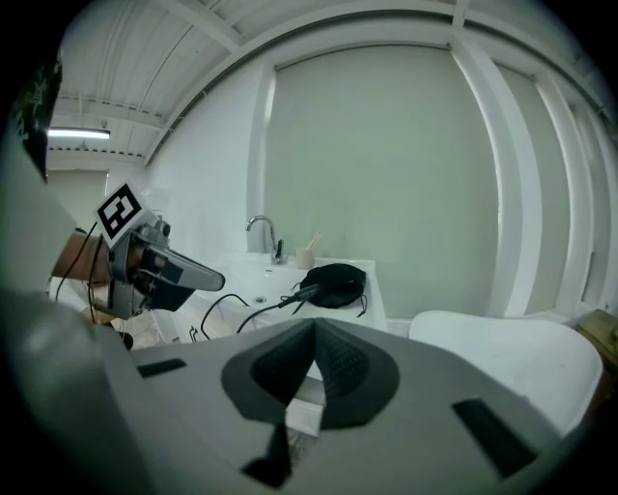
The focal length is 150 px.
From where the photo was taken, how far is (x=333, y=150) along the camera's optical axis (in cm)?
81.9

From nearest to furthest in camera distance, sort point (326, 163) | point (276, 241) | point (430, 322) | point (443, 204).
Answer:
1. point (430, 322)
2. point (443, 204)
3. point (326, 163)
4. point (276, 241)

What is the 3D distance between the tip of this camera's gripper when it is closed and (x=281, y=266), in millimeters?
638

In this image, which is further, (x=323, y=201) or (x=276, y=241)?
(x=276, y=241)

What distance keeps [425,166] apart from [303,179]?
2.427 feet

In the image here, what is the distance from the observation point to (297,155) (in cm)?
90.6

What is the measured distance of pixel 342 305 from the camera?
365 mm

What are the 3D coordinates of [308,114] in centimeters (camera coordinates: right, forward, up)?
(-2.2, 84.8, 95.0)

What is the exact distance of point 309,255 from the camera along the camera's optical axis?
0.681 m

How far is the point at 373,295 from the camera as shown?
15.41 inches

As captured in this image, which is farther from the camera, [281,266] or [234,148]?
[234,148]

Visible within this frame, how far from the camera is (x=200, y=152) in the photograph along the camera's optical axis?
1060mm

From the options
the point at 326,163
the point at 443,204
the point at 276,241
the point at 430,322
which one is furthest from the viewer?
the point at 276,241

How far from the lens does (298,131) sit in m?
0.886

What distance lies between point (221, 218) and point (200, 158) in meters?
0.744

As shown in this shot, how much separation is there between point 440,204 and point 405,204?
209mm

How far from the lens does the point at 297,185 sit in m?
0.925

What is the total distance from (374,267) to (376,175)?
0.520m

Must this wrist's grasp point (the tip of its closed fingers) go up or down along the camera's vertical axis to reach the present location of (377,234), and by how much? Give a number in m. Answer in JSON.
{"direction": "up", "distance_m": 0.115}

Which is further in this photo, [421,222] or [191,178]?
[191,178]

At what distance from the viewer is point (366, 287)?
450 millimetres

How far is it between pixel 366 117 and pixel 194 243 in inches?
66.26

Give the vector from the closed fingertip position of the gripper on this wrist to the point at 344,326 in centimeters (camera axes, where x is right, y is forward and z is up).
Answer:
(3.0, -1.5, -0.3)

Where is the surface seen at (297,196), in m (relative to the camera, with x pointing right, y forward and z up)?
(-0.090, 0.932, 0.322)

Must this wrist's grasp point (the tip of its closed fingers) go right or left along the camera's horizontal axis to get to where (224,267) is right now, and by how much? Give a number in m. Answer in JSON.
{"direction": "left", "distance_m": 0.490}

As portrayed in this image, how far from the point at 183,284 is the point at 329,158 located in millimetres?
955

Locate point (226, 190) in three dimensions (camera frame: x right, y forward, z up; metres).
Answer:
(-0.615, 0.932, 0.394)
